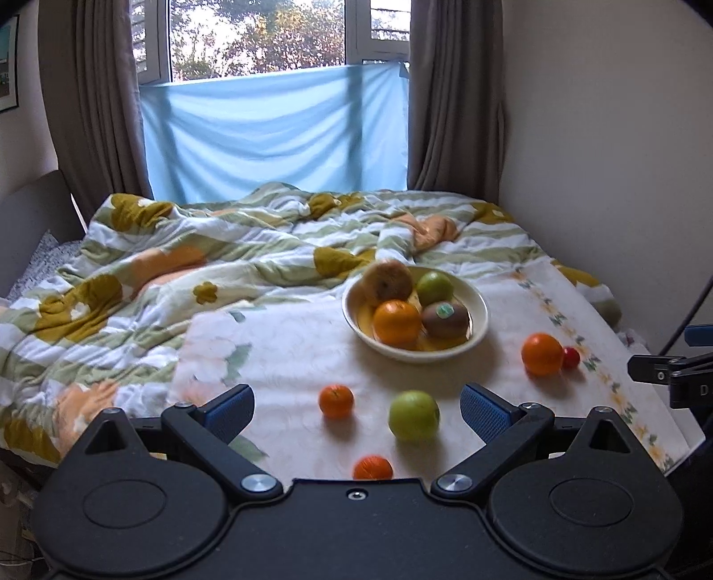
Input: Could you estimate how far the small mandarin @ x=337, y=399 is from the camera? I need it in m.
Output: 0.321 metres
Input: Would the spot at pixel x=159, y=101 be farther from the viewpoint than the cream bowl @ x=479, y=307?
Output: yes
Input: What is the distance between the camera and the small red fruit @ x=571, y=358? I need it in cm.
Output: 36.4 centimetres
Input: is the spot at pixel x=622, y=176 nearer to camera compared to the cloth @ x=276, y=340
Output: no
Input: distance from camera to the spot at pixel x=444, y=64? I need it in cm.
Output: 109.3 centimetres
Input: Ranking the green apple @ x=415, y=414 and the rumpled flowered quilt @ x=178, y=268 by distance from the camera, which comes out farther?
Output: the rumpled flowered quilt
